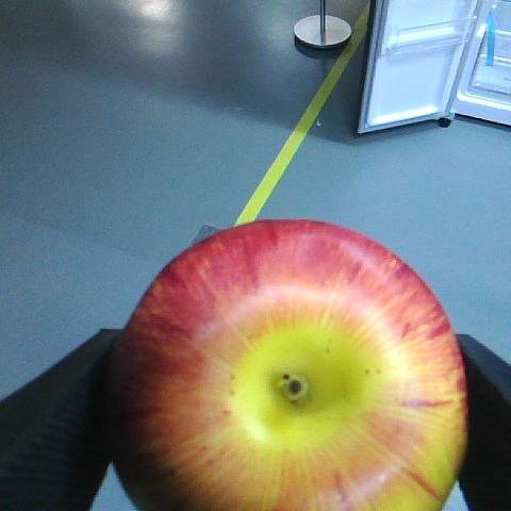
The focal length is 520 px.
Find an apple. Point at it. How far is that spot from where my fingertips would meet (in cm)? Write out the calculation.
Where the fingertips would meet: at (288, 369), depth ≈ 12.0 cm
Apple: at (290, 362), depth ≈ 9.8 cm
Ahead = object depth − fingertip depth = 9.8 − 12.0 = -2.2 cm
Right of the fingertips ≈ 0.0 cm
Down from the fingertips ≈ -0.7 cm
Straight-line distance = √(ahead² + right² + down²) = √((-2.2)² + 0.0² + (-0.7)²) = 2.3 cm
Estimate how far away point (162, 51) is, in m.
2.439
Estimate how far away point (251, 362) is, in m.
0.095
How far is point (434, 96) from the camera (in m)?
1.942
